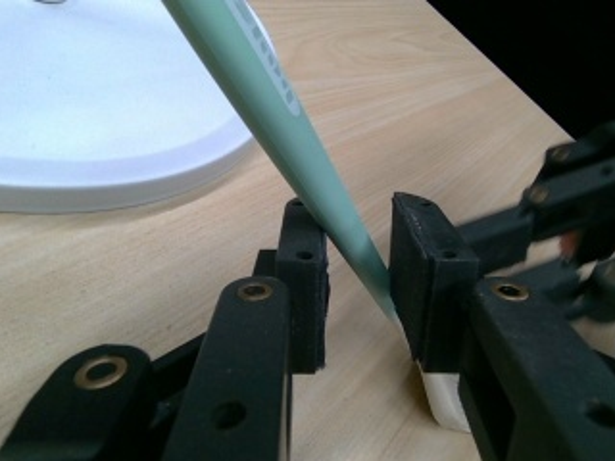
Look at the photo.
Input: Compute the norm of the vector from point column 491, row 164 to the mint-handled spatula located at column 289, row 145.
Output: Approximately 0.263 m.
Input: Compute the norm of the vector from point column 441, row 18 to point column 350, row 319.
Output: Approximately 0.399 m.
Input: Compute the norm of the vector from point column 6, row 121 to point column 287, row 75.
Output: Approximately 0.146 m.
Input: Compute the norm of the vector from point column 39, row 235 to point column 183, row 266.
Output: Approximately 0.043 m.
Input: in the picture how much farther away point column 6, row 121 is than the mint-handled spatula located at column 289, row 145
Output: Approximately 0.061 m.
Input: What is the distance between the camera and point column 287, row 75?
Output: Approximately 0.240 m.
